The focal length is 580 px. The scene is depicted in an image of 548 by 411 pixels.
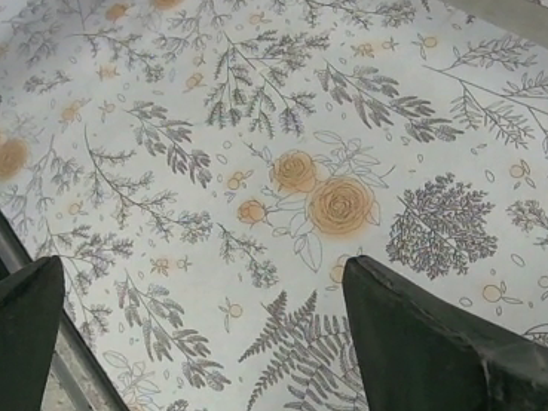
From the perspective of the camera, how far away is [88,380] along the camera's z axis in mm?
368

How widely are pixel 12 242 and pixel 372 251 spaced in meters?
0.28

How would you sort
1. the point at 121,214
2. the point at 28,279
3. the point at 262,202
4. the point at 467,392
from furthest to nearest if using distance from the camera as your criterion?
the point at 121,214, the point at 262,202, the point at 28,279, the point at 467,392

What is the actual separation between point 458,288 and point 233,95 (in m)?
0.20

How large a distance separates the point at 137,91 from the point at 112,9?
106 mm

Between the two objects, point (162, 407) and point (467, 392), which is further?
point (162, 407)

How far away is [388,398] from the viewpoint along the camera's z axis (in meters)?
0.12

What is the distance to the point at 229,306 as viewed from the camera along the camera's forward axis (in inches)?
14.16

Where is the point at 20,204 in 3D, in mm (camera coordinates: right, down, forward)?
(-205, -1, 449)

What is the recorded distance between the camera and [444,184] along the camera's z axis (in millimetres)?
350

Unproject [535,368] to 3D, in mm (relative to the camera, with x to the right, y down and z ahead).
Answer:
(34, 21, 80)

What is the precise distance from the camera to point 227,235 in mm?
380

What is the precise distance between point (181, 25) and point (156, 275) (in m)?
0.21

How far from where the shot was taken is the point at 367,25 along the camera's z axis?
16.29 inches

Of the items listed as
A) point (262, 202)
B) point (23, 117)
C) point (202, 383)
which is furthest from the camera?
point (23, 117)

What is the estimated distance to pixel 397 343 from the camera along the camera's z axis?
11.3cm

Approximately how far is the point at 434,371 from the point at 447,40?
0.33 metres

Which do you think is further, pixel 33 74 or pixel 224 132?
pixel 33 74

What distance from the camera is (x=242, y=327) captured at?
0.35 m

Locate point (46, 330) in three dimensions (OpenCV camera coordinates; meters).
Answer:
(-0.052, 0.029, 0.129)

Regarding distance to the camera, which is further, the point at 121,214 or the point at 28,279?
the point at 121,214

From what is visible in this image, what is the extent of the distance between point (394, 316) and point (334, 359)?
22.4 centimetres

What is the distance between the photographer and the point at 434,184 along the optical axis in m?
0.35
